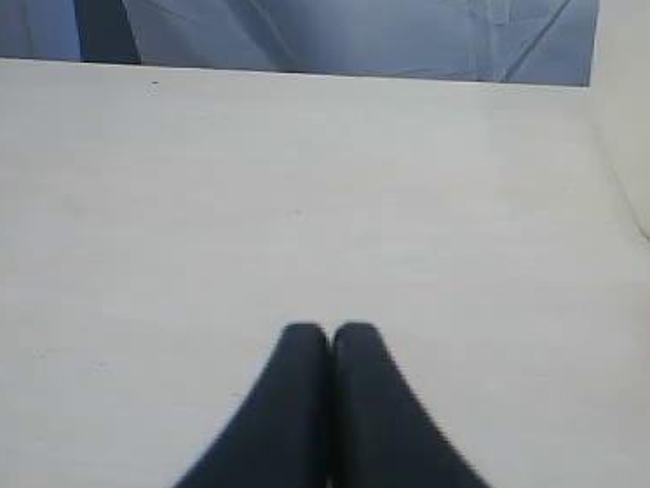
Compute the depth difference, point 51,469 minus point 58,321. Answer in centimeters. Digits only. -7.4
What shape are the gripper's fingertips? Blunt with rounded corners
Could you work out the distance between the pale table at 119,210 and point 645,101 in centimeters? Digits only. 30.8
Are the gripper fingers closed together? Yes, they are
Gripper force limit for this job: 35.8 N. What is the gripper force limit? The gripper force limit is 35.8 N.
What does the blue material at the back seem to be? Wrinkled fabric or plastic sheeting
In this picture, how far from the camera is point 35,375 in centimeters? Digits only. 39.7
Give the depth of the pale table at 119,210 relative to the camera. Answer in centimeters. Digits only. 51.2
